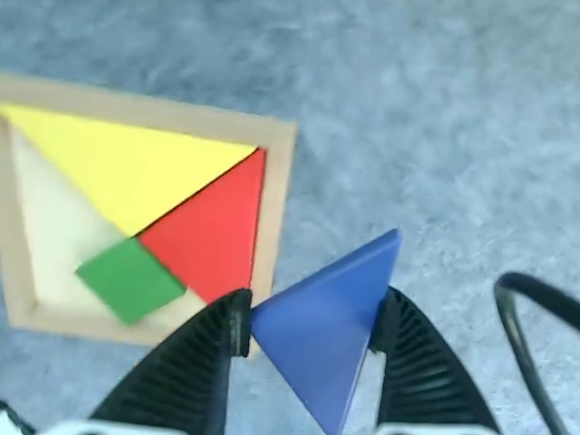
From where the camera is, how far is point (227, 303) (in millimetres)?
113

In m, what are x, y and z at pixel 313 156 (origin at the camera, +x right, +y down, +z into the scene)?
(0.009, -0.025, 0.173)

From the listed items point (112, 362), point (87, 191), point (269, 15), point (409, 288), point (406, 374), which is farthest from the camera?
point (112, 362)

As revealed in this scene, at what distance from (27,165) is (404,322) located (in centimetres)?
16.1

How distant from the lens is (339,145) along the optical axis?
17.0cm

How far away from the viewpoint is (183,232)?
0.18 meters

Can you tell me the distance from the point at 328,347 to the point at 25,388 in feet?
0.69

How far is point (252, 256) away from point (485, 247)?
10.2cm

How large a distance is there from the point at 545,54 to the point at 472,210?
0.06m

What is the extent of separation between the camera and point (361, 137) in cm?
16.8

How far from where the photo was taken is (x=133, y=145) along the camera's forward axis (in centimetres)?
16.4

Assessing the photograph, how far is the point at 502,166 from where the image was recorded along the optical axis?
171 mm

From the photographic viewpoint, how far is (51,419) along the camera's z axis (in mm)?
252

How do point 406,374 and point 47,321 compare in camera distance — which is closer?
point 406,374

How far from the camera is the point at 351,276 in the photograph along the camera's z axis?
10.9cm

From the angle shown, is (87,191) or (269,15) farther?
(87,191)

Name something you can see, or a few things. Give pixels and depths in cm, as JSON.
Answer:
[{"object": "carpet", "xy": [443, 106], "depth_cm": 16.1}, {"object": "dark blue triangle", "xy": [329, 345], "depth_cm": 11.7}]

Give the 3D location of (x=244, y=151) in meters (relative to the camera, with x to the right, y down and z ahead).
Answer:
(-0.017, -0.025, 0.163)
